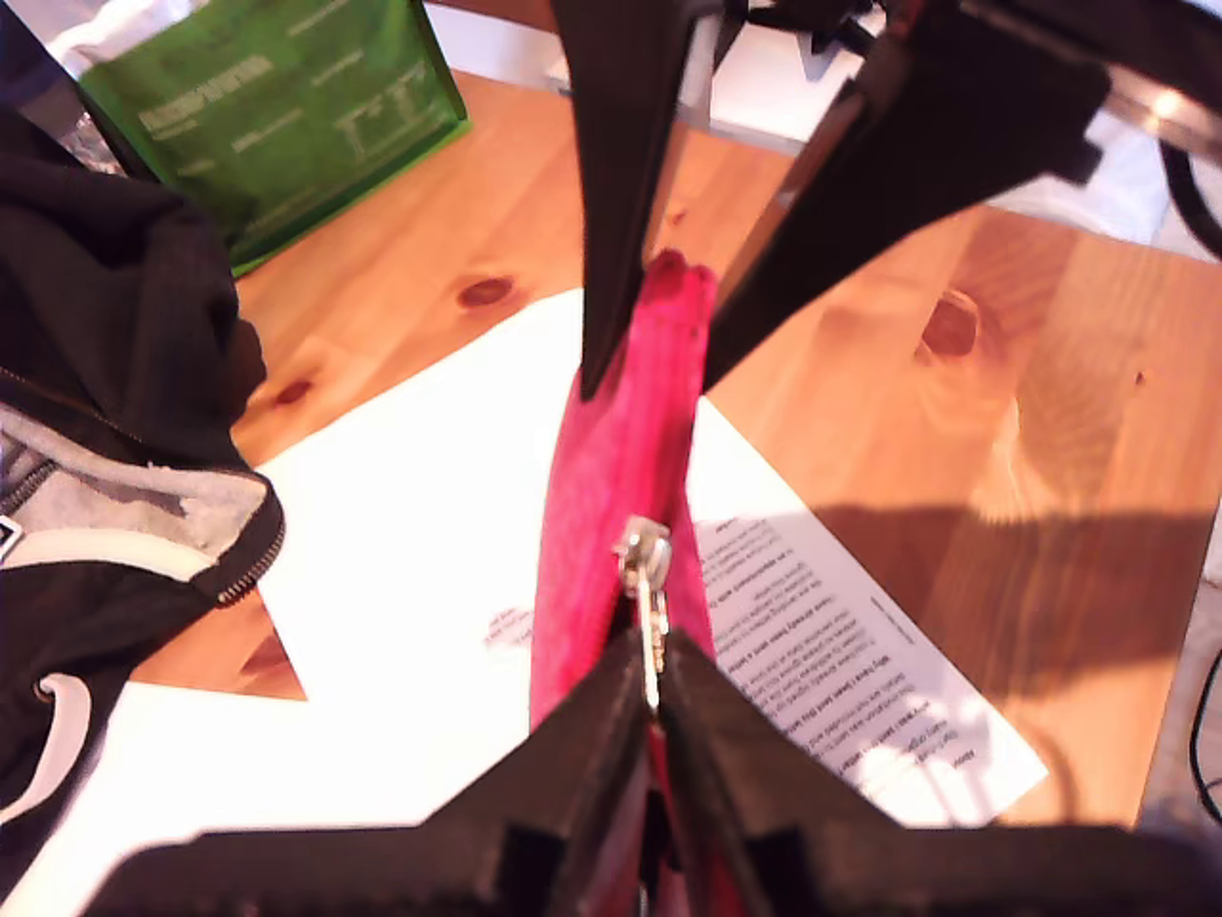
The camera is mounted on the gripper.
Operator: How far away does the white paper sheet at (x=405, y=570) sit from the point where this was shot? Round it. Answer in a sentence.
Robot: That's 37 centimetres.
